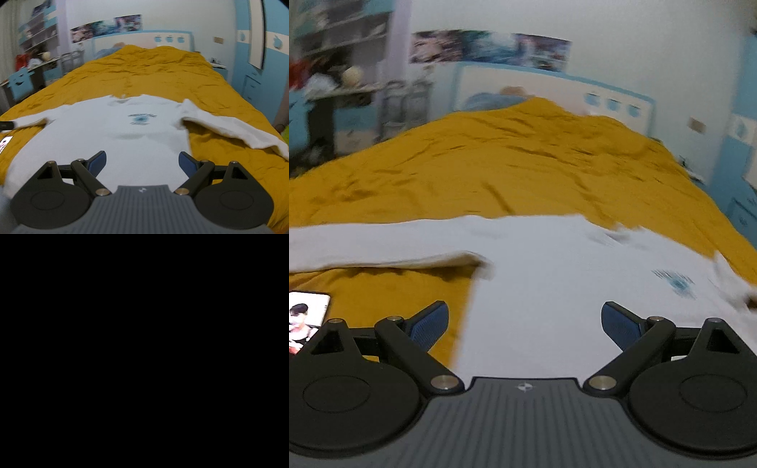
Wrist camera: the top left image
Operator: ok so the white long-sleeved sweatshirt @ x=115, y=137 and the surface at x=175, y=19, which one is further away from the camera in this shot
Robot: The surface at x=175, y=19, I'd say.
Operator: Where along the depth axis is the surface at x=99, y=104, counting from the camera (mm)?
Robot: 569 mm or so.
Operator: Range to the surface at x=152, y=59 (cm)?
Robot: Looks like 136.4 cm.
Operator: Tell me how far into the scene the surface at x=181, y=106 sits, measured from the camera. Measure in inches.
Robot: The camera is 19.1 in from the surface at x=181, y=106.
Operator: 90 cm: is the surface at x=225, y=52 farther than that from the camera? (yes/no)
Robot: yes
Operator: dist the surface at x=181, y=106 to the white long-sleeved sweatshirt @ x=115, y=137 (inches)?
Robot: Best guess: 10.6 in.
